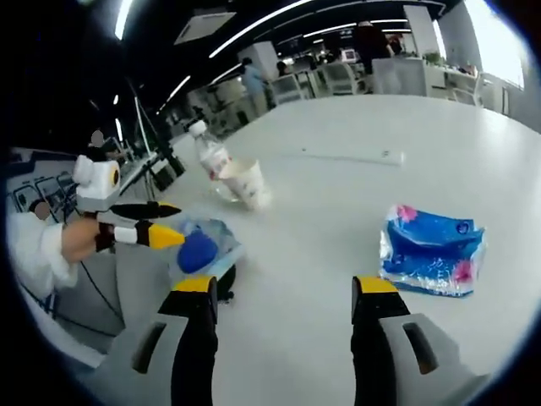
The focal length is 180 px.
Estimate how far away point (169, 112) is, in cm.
385.2
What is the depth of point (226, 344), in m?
0.152
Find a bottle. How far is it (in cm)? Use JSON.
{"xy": [213, 156], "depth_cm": 30.2}
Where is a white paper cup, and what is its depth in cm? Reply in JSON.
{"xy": [241, 175], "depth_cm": 27.3}
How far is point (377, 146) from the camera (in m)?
0.342
